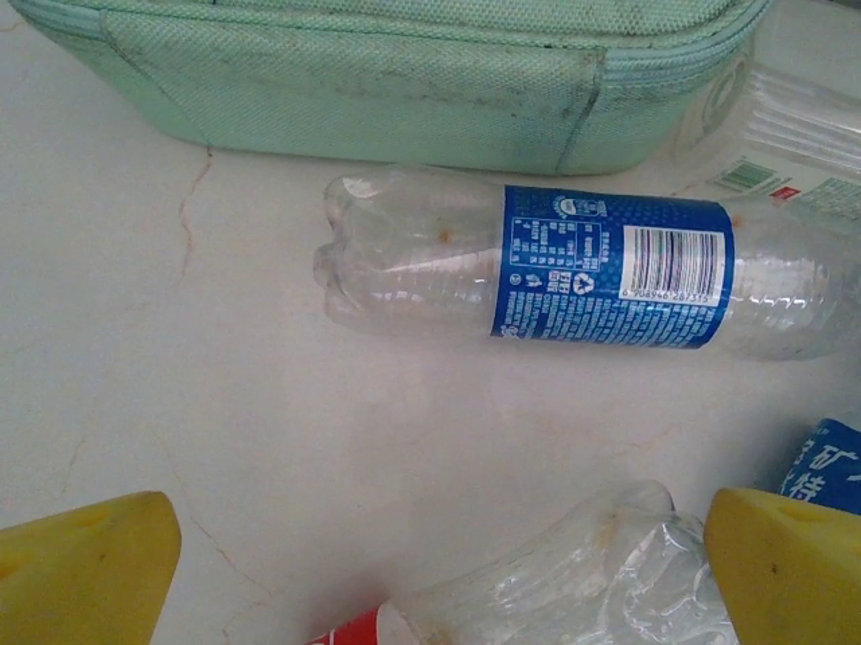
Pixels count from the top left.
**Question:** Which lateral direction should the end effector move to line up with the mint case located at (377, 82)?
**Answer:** left

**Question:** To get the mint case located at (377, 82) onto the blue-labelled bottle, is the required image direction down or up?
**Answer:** down

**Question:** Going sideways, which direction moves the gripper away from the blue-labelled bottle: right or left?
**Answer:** left

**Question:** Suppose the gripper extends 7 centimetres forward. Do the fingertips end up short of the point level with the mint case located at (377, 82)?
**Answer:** yep

